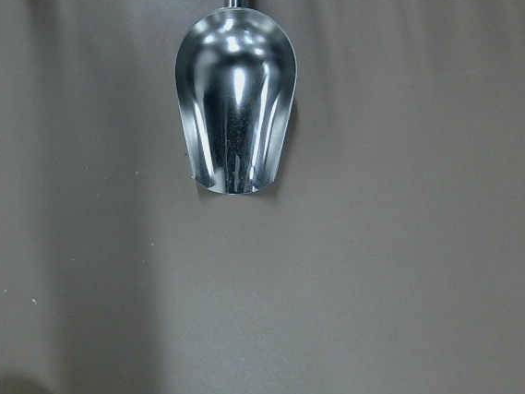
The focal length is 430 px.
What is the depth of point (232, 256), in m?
0.370
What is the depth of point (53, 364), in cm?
36.8
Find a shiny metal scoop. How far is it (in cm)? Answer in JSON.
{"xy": [236, 68], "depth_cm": 33.3}
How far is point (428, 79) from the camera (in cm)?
37.2
